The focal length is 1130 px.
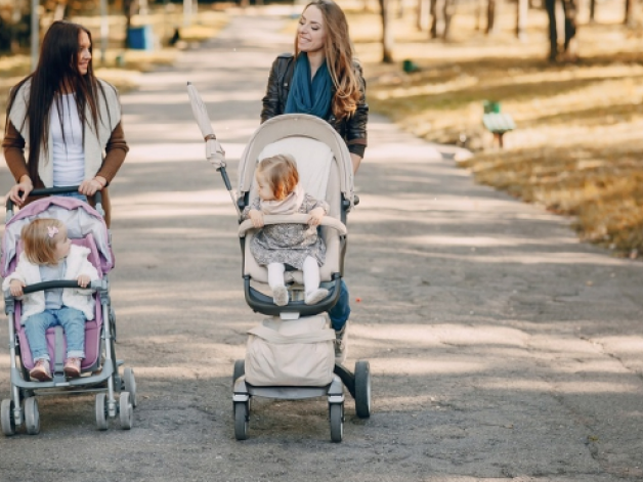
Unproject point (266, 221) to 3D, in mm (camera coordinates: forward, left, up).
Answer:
(5433, 263, 93)

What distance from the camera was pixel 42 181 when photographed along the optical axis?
6195 millimetres

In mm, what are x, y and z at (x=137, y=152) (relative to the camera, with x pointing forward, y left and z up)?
(16758, 2719, 1303)

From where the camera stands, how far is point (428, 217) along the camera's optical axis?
39.4 feet

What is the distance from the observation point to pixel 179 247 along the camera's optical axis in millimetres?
10411

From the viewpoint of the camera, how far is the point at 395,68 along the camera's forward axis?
35.5 metres

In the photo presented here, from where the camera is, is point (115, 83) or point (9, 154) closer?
point (9, 154)

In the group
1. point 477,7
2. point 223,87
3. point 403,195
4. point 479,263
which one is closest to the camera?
point 479,263

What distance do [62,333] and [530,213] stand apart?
7669mm

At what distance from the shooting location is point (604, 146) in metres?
16.8

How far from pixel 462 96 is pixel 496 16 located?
30.2 m

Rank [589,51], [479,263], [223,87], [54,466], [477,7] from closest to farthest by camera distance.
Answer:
[54,466] → [479,263] → [223,87] → [589,51] → [477,7]

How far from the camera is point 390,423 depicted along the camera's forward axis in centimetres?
586

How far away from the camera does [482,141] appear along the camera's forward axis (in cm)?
1777

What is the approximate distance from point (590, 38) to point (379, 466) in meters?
44.8

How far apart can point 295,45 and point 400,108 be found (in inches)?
685

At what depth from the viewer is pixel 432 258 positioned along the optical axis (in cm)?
1010

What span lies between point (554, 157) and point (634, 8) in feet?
126

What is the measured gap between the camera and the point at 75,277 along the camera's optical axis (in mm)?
5708

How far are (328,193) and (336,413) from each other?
1131 millimetres

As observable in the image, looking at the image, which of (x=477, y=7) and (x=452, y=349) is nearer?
(x=452, y=349)

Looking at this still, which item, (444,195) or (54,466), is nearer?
(54,466)

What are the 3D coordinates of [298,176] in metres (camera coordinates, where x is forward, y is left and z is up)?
(5.52, 0.11, 0.31)
